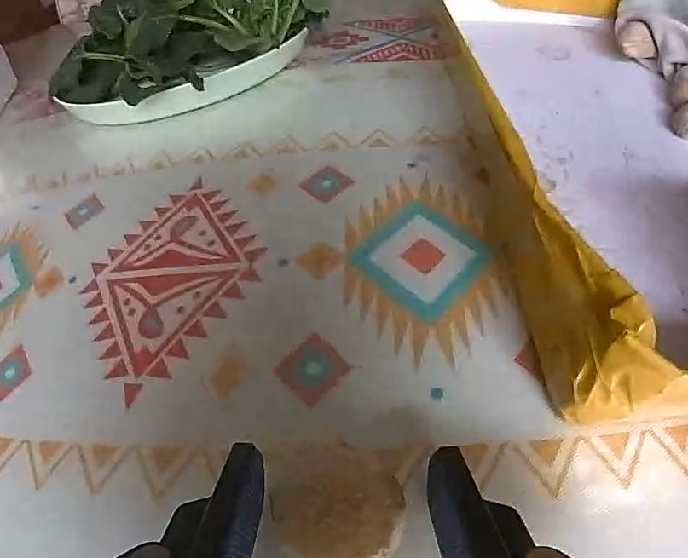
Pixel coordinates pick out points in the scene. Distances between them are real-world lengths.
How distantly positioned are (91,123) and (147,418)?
0.702 feet

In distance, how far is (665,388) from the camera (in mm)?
94

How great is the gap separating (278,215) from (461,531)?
144mm

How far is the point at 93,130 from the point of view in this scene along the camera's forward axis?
0.279 meters

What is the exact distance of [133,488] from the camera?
129 millimetres

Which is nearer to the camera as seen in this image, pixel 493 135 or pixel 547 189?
pixel 493 135

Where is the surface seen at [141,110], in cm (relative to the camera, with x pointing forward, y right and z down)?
(25.8, -10.8, -9.3)

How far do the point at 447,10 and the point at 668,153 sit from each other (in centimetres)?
12.8

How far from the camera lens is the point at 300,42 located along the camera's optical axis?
0.285m

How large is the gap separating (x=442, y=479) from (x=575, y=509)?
44 mm

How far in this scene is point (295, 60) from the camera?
1.003 ft

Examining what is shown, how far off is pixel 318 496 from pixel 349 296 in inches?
2.63

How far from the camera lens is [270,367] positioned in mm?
153

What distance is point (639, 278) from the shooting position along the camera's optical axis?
0.524ft

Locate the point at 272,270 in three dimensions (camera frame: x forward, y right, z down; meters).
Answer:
(0.180, -0.025, -0.003)

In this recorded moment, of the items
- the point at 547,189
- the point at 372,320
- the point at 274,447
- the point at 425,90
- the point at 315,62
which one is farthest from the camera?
the point at 315,62

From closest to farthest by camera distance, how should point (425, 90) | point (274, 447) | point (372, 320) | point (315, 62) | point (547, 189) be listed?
point (274, 447) → point (372, 320) → point (547, 189) → point (425, 90) → point (315, 62)

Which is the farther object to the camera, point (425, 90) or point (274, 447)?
point (425, 90)

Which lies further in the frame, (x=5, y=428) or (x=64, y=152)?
(x=64, y=152)

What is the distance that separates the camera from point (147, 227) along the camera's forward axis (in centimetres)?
20.7

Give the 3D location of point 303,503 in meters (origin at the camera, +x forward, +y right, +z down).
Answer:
(0.123, -0.010, 0.057)

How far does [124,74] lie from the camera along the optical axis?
0.884ft

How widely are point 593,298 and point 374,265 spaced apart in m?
0.084
